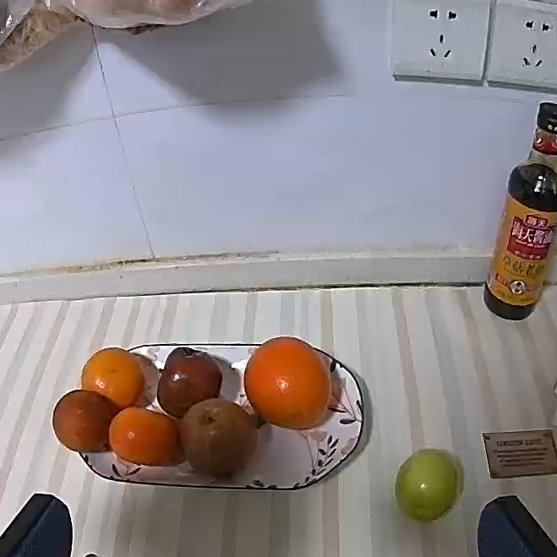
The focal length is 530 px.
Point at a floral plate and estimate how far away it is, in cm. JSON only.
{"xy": [336, 447], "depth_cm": 45.3}
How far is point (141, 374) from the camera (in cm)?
49.2
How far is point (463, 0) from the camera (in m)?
0.351
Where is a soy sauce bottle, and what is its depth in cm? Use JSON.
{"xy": [529, 218], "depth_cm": 45.3}
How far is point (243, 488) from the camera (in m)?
0.441
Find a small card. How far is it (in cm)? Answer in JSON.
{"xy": [521, 455], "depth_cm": 44.7}
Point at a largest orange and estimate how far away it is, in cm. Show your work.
Location: (288, 383)
Endpoints: (249, 359), (330, 410)
Apparent span = √((330 - 249)² + (410 - 359)²) = 96 px
Actual span ≈ 8.2 cm
Distance = focal length × actual span / apparent span = 530 × 8.2 / 96 = 45.3 cm
